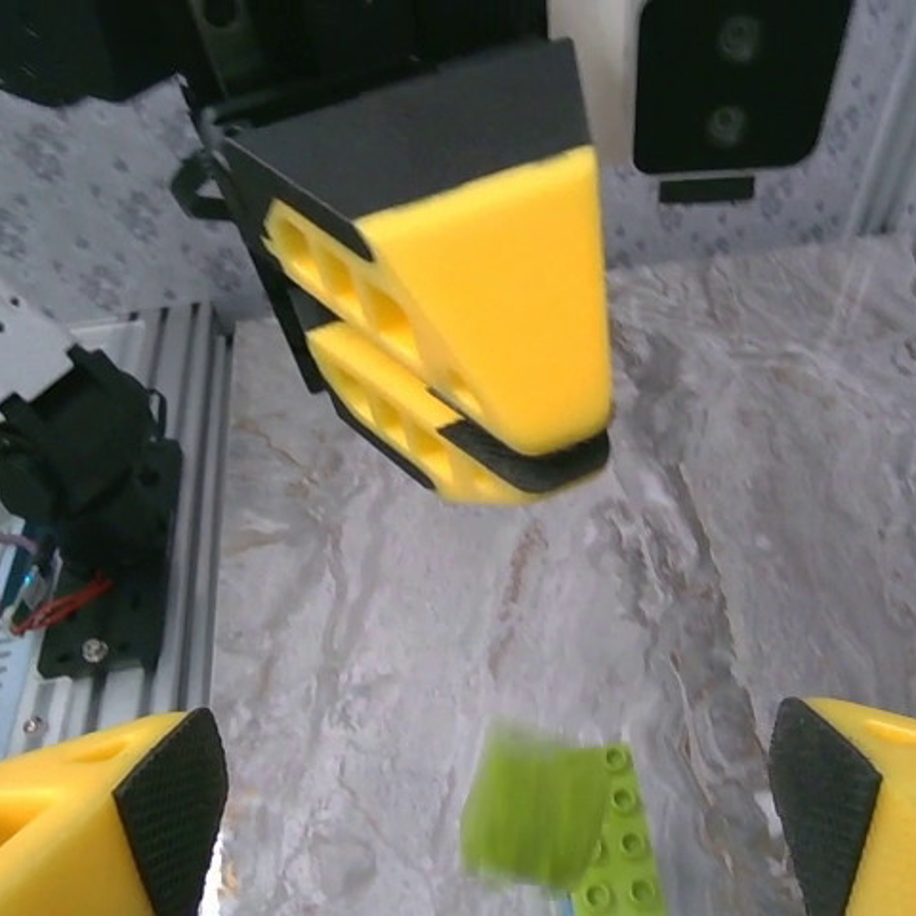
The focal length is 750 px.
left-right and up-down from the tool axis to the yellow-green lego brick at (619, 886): Right: 4.6 cm / down: 17.7 cm.
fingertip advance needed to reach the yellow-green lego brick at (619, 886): 10.3 cm.
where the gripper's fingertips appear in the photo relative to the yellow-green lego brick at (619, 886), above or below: Above.
